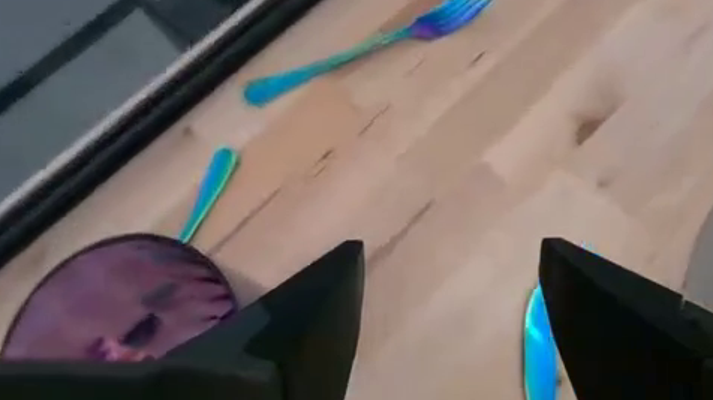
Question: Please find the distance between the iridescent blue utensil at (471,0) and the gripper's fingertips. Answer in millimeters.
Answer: 323 mm

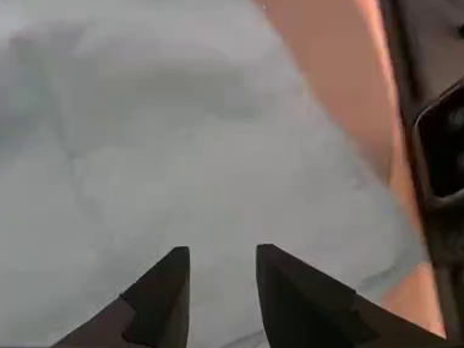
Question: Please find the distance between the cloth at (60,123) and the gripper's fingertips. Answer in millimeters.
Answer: 95 mm

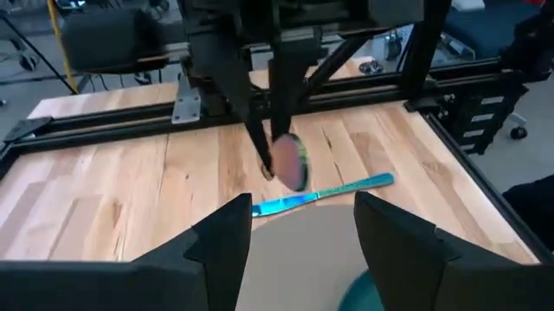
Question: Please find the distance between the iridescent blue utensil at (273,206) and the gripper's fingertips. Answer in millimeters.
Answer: 282 mm

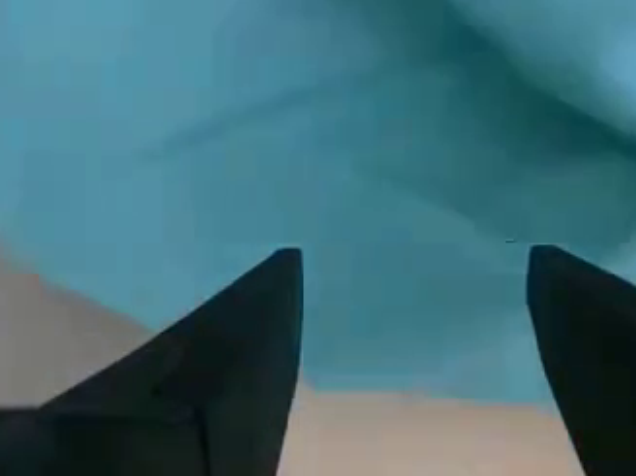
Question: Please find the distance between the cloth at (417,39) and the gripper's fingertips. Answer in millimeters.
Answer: 103 mm

